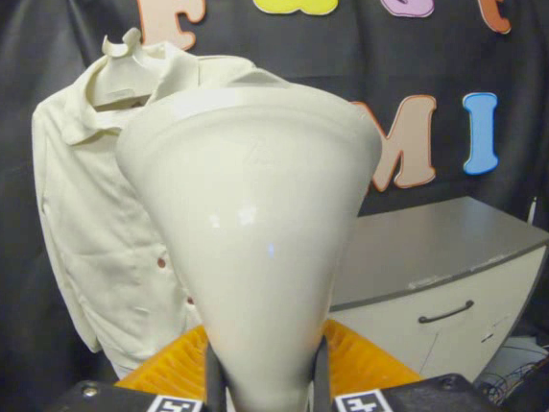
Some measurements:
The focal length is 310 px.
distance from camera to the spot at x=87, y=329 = 489 millimeters
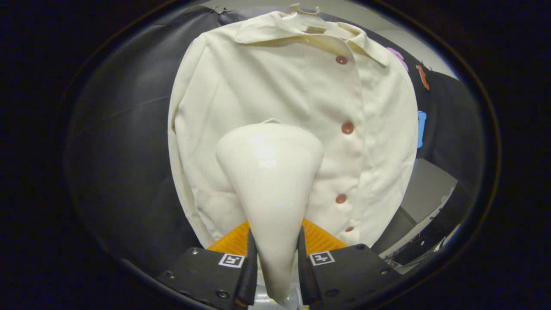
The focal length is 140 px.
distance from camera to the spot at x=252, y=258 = 65 millimeters
